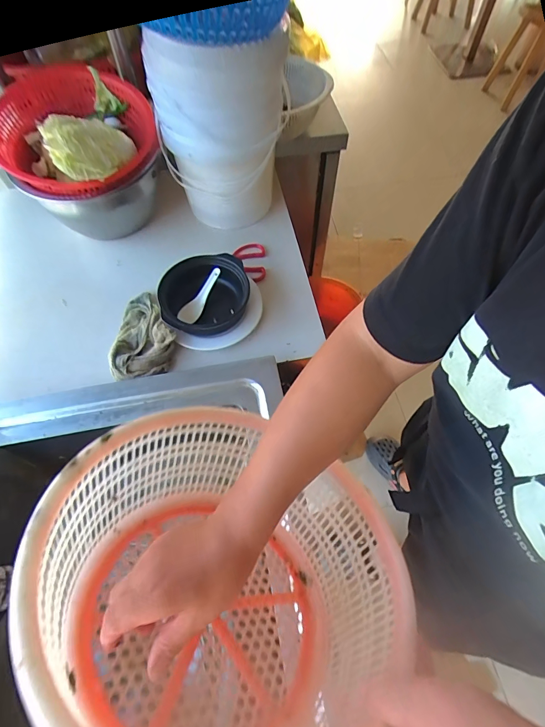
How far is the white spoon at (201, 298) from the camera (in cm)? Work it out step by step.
Edges: (220, 270), (180, 320)
Actual size across the view: about 12.1 cm
Apparent size = sqrt((220 - 180)^2 + (320 - 270)^2) = 64 px
Focal length: about 380 px
Distance from the camera = focal length * actual size / apparent size = 380 * 12.1 / 64 = 71.8 cm
